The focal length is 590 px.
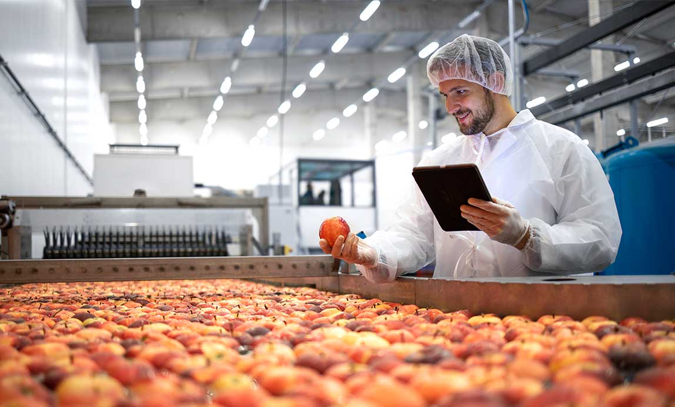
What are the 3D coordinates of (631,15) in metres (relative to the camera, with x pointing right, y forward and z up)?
(2.49, 5.02, 1.59)

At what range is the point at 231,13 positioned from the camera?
12.6 meters

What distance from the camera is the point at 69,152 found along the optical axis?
1005 centimetres

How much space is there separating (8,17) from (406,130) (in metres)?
18.7

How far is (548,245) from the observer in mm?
2234

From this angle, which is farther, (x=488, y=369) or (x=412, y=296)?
(x=412, y=296)

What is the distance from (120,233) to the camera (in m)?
5.73

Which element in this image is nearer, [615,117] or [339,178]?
[615,117]

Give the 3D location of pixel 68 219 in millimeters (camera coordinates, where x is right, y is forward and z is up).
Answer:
(-2399, 5281, -142)

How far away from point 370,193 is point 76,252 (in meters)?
10.1

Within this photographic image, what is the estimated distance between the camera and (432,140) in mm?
9453

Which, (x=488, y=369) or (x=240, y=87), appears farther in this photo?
(x=240, y=87)

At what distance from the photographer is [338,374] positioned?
42.9 inches

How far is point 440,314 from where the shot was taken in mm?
1873

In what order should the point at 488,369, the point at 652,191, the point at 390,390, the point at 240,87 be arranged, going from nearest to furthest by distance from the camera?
the point at 390,390 < the point at 488,369 < the point at 652,191 < the point at 240,87

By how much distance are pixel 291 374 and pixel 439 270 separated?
1.88m

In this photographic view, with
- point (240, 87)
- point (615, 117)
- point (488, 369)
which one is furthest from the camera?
point (240, 87)

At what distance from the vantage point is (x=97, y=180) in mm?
6602

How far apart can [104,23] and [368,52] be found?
7.58 m

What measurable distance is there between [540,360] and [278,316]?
0.99 meters

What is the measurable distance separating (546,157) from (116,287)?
2931mm

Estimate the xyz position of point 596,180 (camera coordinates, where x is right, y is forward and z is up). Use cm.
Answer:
(106, 241, 10)

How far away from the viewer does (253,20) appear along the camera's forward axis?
41.5 feet
